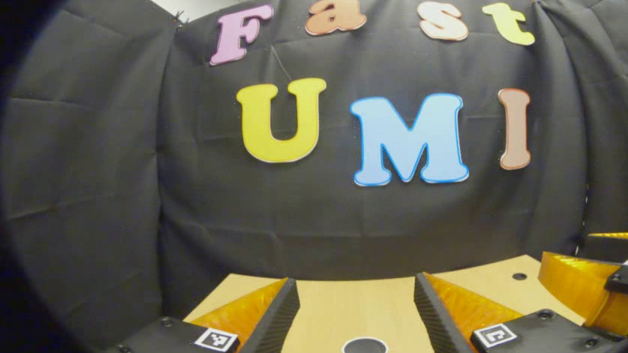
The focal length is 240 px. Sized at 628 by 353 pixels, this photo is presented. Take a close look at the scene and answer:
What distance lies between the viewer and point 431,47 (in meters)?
0.66

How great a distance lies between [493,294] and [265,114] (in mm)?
1006

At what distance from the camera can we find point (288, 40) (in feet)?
2.46

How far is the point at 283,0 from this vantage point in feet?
2.40

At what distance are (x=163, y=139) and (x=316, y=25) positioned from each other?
81.4cm

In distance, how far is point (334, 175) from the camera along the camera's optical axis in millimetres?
775

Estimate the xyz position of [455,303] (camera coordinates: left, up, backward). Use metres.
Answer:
(-0.066, -0.073, -0.087)

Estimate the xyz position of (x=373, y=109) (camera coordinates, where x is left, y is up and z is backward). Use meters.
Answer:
(-0.184, 0.244, -0.716)

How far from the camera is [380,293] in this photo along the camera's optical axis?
671mm

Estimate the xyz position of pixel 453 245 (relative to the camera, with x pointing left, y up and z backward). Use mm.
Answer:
(-493, -290, -725)

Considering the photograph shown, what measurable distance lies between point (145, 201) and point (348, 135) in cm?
94.2

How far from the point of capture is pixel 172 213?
916mm

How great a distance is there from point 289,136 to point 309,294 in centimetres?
60.7

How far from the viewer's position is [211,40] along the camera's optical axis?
0.83 metres

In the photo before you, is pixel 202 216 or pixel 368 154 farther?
pixel 202 216

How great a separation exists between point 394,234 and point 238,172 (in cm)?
59.9

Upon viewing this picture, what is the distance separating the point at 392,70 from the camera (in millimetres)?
694

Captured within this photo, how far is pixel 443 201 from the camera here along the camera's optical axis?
0.71 m

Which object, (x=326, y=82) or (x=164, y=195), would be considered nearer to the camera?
(x=326, y=82)

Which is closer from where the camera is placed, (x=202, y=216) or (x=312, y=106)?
(x=312, y=106)

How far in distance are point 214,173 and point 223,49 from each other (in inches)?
22.77
